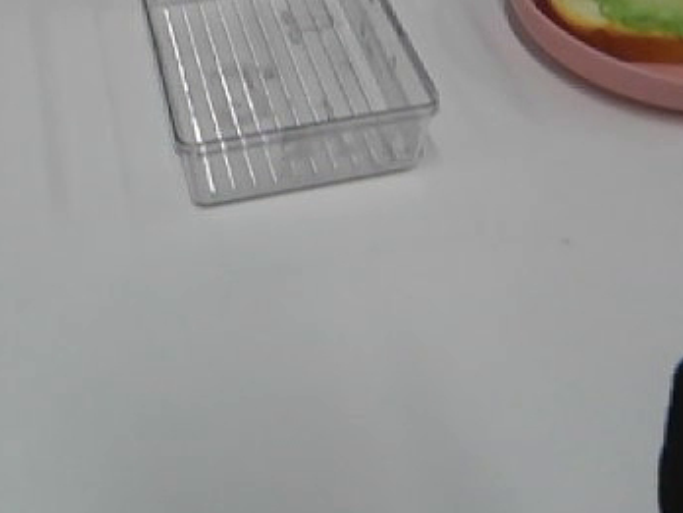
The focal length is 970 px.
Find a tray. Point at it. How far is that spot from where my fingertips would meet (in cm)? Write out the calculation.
Where the fingertips would meet: pixel (297, 432), depth ≈ 12.1 cm
Tray: pixel (295, 81), depth ≈ 56.2 cm
Forward = object depth - fingertip depth = 56.2 - 12.1 = 44.1 cm
Right of the fingertips ≈ -0.2 cm
Down from the fingertips ≈ -8.7 cm
Total distance = √(forward² + right² + down²) = √(44.1² + (-0.2)² + (-8.7)²) = 45.0 cm
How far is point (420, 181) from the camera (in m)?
0.508
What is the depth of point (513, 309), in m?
0.452
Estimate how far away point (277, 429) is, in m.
0.408
